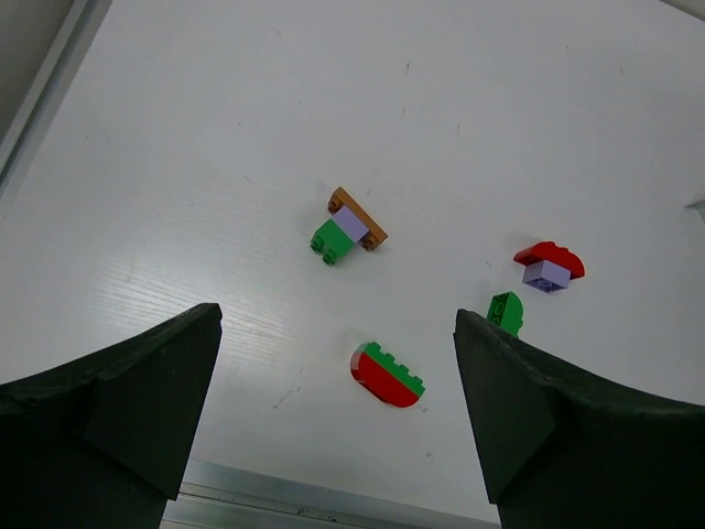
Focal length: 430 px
if the hand moves 3 inches straight ahead, does it still fall short of the green lego near 505,313
Yes or no? Answer: Yes.
Is the separation between the purple brick near 544,276 and the tool tip below 8 inches? Yes or no? Answer: No.
lateral delta fingertips to the green lego near 505,313 Answer: Right: 5.8 inches.
Tell me whether the red lego brick near 544,250 is left or right of the end effector. Answer: Right.
Would the red lego brick near 544,250 remain out ahead of the end effector after it moves 10 inches forward? Yes or no? Answer: No.
